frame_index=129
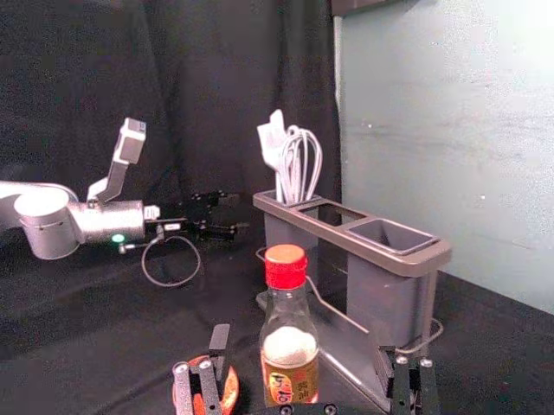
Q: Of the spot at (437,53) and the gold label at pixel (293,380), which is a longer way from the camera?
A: the spot at (437,53)
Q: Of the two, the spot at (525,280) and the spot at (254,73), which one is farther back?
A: the spot at (254,73)
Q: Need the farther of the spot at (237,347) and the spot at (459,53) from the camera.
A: the spot at (459,53)
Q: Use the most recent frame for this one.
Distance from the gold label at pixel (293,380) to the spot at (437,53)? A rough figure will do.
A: about 79 cm
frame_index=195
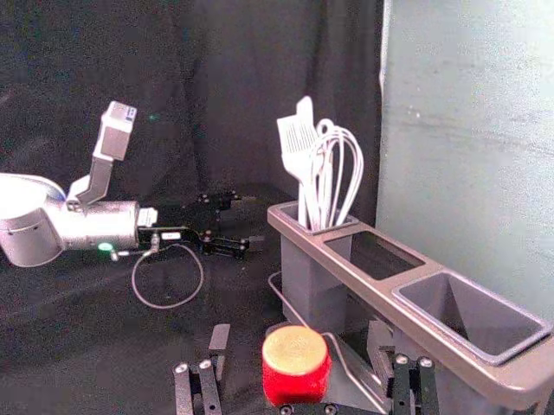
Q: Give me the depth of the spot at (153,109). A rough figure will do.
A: about 75 cm
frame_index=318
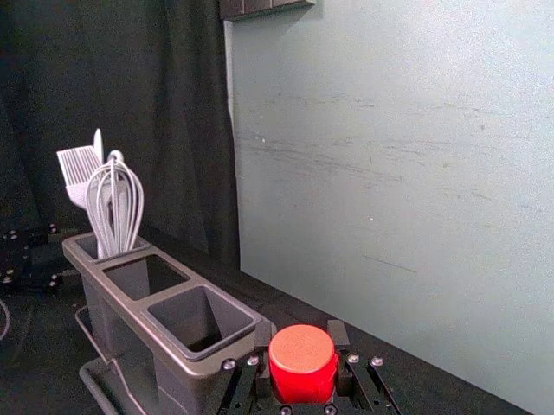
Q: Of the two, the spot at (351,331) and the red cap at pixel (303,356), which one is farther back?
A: the spot at (351,331)
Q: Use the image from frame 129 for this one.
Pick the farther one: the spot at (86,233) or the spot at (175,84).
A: the spot at (175,84)
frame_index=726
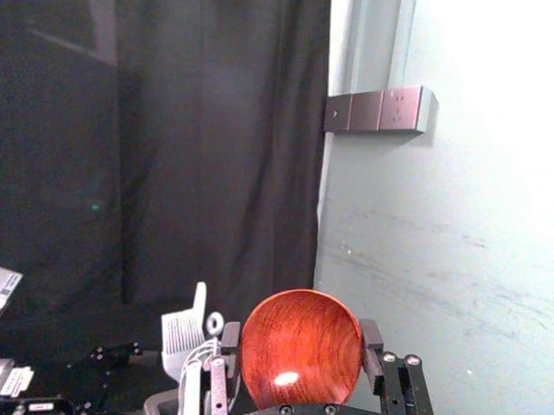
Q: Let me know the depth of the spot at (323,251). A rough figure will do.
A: about 94 cm
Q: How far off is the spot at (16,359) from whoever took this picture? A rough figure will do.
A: about 59 cm
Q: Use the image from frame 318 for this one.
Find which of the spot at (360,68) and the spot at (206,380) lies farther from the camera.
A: the spot at (360,68)
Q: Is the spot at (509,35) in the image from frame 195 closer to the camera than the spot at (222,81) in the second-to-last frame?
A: yes
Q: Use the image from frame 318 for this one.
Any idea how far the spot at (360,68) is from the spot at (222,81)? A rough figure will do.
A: about 39 cm
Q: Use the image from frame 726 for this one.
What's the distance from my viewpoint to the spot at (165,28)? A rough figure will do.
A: about 72 cm
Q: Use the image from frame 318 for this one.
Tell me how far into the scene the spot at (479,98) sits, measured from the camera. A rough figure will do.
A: about 56 cm
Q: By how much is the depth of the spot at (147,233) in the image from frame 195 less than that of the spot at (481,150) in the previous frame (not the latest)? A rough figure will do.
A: 18 cm
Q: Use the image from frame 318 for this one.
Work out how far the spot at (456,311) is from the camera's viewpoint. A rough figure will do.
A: about 67 cm
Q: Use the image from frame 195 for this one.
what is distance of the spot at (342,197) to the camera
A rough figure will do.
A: about 100 cm
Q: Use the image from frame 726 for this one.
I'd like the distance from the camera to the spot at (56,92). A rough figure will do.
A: about 65 cm
